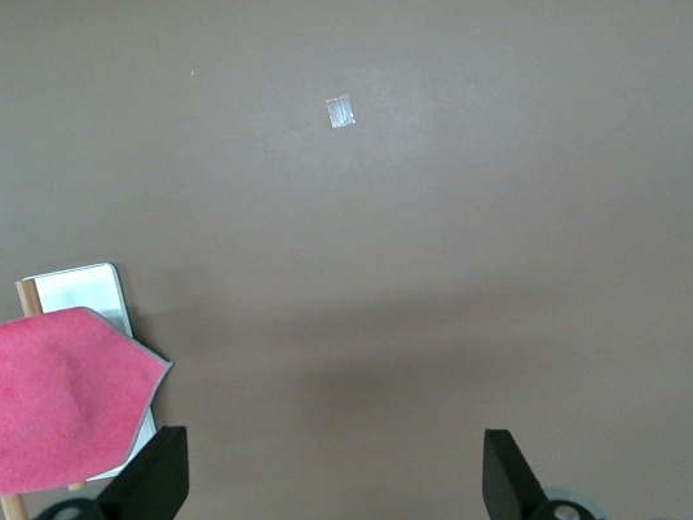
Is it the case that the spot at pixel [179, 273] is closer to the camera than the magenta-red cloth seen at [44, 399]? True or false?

False

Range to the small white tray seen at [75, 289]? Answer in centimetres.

56.5

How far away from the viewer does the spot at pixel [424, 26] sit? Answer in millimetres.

508

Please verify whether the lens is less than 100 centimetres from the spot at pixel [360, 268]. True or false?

True

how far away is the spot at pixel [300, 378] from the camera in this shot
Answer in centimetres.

56.6

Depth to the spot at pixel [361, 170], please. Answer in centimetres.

53.2

